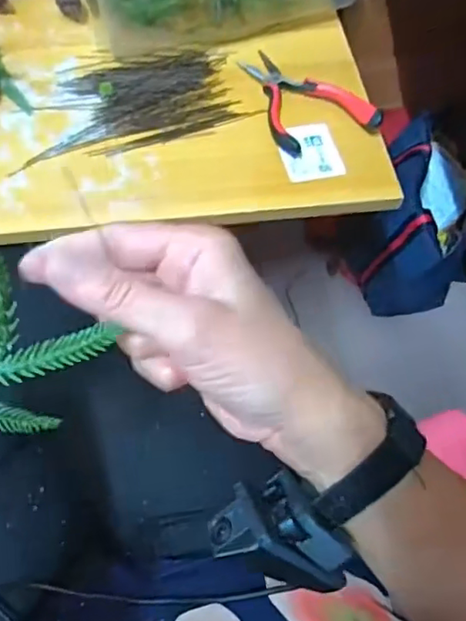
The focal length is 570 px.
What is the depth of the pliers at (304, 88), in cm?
50.7
